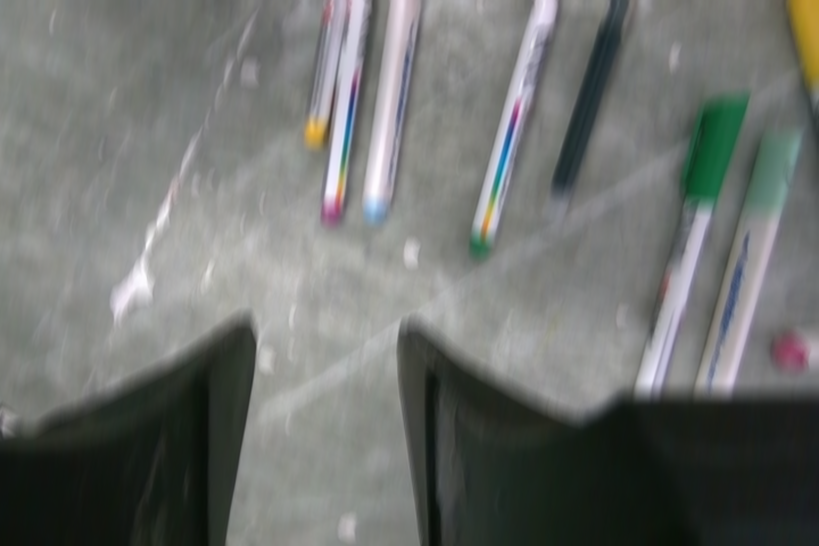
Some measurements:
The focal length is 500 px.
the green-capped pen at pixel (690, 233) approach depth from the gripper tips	0.057 meters.
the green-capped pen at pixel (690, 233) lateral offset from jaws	Right by 0.145 meters.
